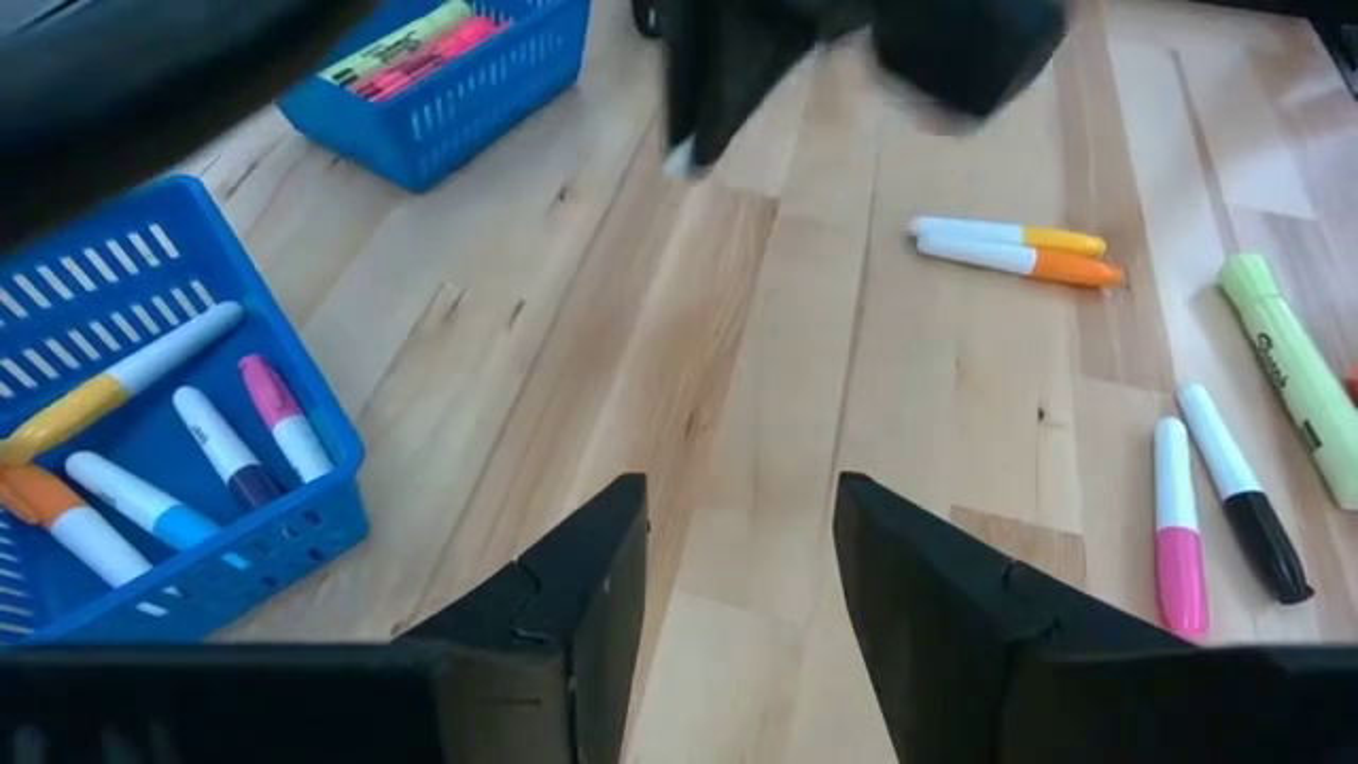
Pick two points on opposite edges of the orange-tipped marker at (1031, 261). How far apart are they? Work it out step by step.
Actual size ≈ 9.0 cm
Opposite edges: (917, 242), (1122, 277)
Size in pixels = sqrt((1122 - 917)^2 + (277 - 242)^2) = 208 px
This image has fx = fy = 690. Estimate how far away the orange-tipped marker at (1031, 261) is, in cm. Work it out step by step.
Distance = focal length * actual size / size in pixels = 690 * 9.0 / 208 = 29.9 cm
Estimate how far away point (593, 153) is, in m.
0.350
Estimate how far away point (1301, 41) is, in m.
0.447
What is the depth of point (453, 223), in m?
0.316
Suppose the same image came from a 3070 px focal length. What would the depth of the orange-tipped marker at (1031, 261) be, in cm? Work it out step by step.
Distance = focal length * actual size / size in pixels = 3070 * 9.0 / 208 = 132.8 cm
